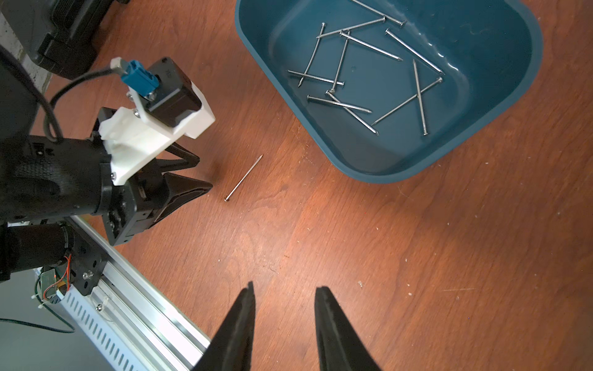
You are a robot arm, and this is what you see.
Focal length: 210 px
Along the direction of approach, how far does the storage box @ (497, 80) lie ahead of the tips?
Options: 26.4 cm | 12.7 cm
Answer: 12.7 cm
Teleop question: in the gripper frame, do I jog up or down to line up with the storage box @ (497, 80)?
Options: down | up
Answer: up
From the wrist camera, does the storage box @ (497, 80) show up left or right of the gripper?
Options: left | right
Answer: right
